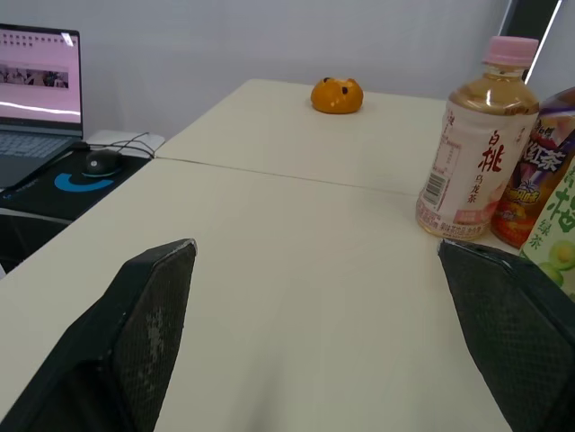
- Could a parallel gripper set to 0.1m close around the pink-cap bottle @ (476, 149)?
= yes
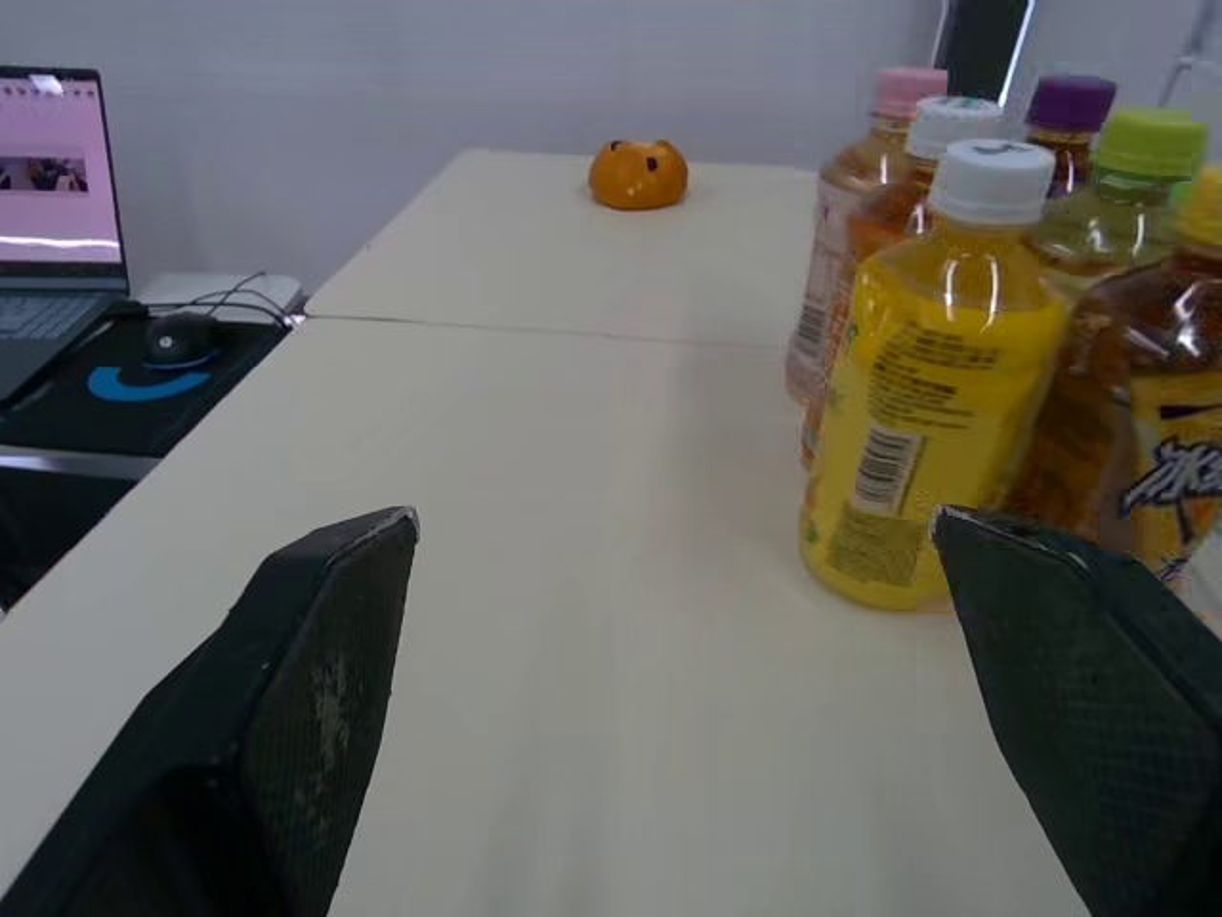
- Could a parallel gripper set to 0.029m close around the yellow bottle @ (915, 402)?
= no
